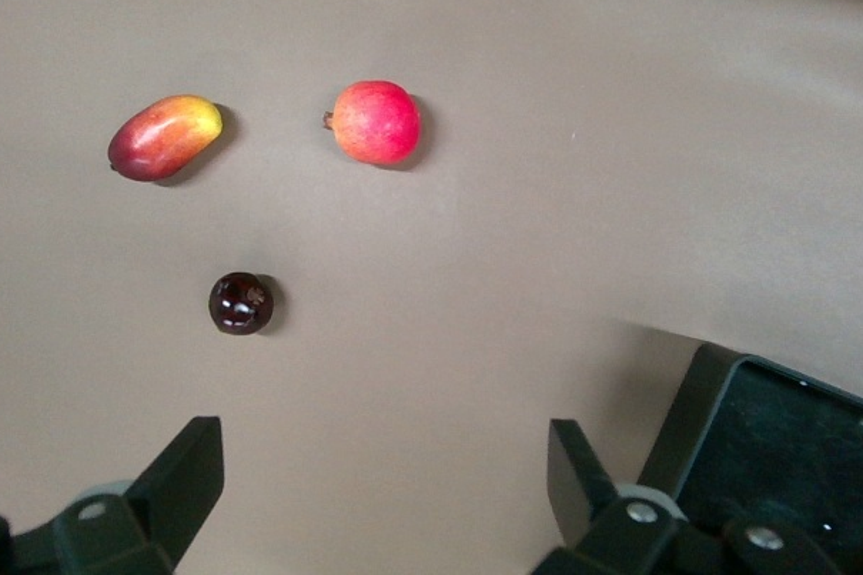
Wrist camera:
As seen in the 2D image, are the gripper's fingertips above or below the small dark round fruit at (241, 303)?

Below.

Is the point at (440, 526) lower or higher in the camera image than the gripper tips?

Lower.

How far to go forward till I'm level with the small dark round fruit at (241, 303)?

Approximately 34.8 cm.

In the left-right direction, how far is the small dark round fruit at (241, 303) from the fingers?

15.6 cm left.

